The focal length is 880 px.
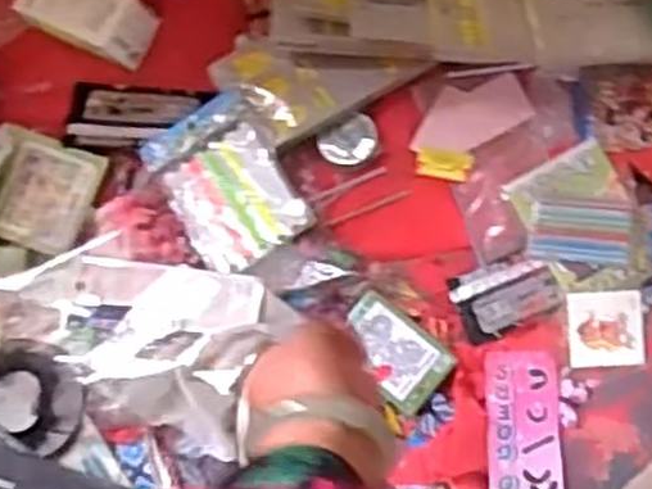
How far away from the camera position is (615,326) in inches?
27.56

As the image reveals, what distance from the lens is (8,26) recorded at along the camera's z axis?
0.92 metres

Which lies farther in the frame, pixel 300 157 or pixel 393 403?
pixel 300 157

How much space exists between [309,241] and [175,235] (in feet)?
0.35

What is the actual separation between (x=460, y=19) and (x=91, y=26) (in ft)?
0.98

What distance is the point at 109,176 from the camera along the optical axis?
834 millimetres

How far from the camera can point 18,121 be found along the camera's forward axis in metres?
0.85

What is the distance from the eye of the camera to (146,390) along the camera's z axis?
765 millimetres

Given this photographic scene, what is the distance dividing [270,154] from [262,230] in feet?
0.20

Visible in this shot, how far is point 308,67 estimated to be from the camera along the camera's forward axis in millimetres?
792

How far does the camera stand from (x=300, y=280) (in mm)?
752

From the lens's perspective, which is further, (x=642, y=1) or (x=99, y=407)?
(x=99, y=407)

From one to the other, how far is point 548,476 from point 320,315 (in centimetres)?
22.6

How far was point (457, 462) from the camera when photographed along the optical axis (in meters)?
0.69

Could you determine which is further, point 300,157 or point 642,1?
point 300,157

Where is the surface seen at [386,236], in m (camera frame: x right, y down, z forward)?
(0.054, -0.006, 0.764)

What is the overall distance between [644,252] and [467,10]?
0.24 meters

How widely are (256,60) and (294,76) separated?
3.2cm

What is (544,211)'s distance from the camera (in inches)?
28.51

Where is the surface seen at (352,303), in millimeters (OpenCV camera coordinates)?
(25, 49, 746)

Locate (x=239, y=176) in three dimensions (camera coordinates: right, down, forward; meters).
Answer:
(-0.060, -0.052, 0.777)
